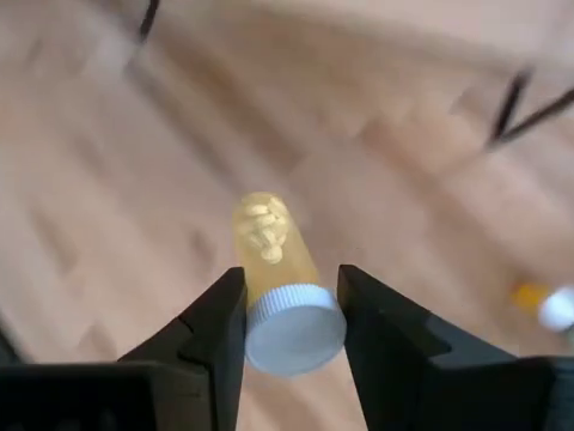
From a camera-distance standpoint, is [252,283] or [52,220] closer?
[252,283]

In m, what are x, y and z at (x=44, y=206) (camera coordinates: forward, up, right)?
(0.441, 0.011, -0.290)

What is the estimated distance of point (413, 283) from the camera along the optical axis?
0.392 m

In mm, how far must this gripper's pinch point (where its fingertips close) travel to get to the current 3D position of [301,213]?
297

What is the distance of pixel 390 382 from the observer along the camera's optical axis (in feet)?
0.237

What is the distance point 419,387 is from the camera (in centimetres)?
6.3

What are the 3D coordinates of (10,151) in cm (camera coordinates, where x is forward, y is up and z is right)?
(45.0, 7.9, -34.1)

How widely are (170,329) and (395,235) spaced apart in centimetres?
35.2

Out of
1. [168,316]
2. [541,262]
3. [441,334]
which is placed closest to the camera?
[441,334]

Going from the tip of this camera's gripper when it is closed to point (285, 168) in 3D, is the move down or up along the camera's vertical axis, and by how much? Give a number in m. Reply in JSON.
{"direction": "up", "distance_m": 0.068}

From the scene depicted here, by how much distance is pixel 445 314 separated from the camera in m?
0.388

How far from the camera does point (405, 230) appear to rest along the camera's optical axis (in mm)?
394

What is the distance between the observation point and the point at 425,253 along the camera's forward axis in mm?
392

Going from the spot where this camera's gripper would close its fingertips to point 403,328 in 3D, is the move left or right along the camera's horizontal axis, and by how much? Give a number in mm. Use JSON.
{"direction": "right", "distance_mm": 18}

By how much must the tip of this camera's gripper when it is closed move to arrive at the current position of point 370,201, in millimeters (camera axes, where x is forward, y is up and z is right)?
(289, 32, 81)

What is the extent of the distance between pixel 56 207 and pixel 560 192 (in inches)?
20.96

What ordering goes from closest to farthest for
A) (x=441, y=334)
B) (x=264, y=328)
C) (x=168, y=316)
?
(x=441, y=334) → (x=264, y=328) → (x=168, y=316)

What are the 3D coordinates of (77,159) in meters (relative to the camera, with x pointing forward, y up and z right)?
(0.439, 0.066, -0.248)

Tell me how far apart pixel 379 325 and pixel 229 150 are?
1.191 feet

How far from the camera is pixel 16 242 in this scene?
0.443m

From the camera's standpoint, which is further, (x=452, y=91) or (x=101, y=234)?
(x=101, y=234)

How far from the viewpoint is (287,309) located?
0.090m

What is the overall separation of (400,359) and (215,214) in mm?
362

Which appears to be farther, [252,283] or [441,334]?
[252,283]

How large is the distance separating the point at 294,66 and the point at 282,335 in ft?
1.217

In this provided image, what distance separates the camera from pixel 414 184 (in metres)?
0.395

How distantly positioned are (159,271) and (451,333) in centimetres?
39.3
